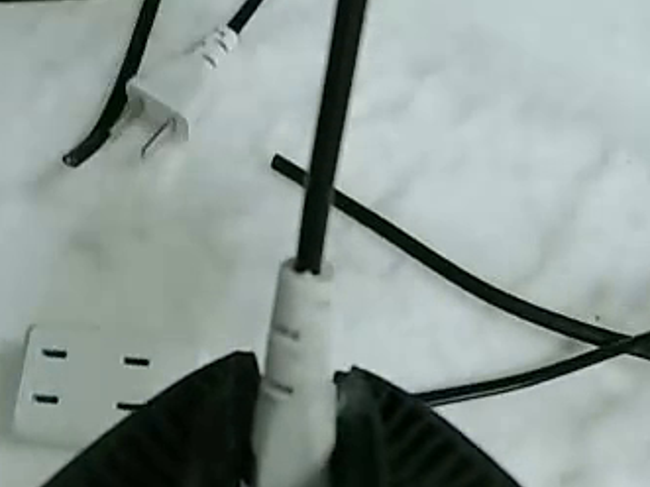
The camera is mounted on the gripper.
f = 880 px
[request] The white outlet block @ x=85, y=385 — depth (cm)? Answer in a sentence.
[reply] Seen from the camera, the white outlet block @ x=85, y=385 lies at a depth of 24.9 cm.
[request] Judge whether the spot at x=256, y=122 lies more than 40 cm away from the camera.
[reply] Nope.
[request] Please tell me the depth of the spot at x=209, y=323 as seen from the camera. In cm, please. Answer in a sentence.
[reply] Looking through the camera, the spot at x=209, y=323 is about 25.7 cm away.
